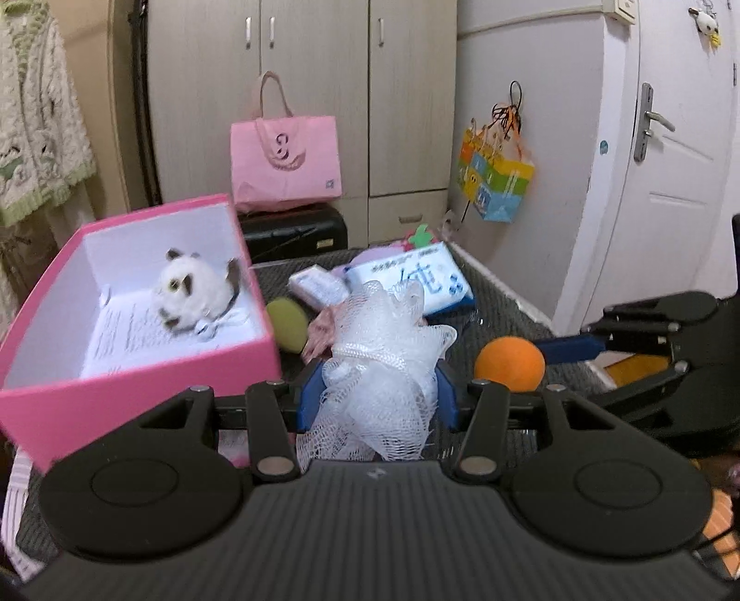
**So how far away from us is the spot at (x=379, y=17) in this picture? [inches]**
about 35 inches

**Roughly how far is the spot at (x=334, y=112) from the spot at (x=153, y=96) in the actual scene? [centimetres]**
about 59 centimetres

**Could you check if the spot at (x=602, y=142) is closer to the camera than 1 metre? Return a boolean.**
true

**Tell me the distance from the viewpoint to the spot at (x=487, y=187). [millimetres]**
about 924 millimetres

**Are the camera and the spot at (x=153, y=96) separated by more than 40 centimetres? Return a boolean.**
true

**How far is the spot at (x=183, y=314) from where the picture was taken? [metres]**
about 0.30 metres

